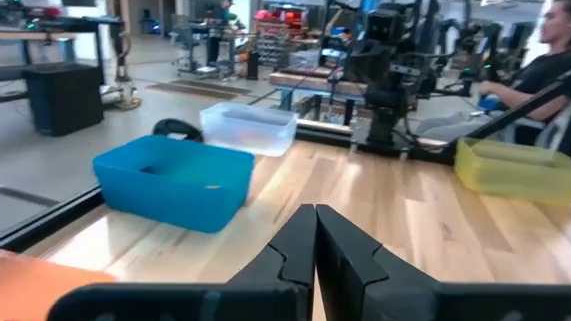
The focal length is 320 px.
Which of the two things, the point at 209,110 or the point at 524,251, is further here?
the point at 209,110

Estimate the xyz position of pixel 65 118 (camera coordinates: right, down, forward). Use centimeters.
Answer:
(-199.4, -38.0, 294.3)

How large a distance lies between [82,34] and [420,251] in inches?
171.16

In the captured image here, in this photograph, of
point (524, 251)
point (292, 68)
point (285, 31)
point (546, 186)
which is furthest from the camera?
point (285, 31)

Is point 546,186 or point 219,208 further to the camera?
point 546,186

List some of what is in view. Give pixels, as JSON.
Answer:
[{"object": "person", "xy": [558, 51]}]

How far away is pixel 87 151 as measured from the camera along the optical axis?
269.6cm

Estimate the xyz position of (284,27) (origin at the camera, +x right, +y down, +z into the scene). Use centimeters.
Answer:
(-1.5, -201.1, 492.0)

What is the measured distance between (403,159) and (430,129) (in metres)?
0.091

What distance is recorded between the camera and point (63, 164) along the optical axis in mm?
2451

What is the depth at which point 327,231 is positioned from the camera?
0.083m

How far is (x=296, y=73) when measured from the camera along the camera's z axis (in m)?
1.822

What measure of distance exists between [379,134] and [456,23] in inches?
10.38

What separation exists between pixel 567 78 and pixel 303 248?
0.747 meters

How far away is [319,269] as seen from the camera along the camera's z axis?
90 mm

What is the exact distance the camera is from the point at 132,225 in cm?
40.2

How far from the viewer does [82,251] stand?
35.1 centimetres

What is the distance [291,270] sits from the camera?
62 mm
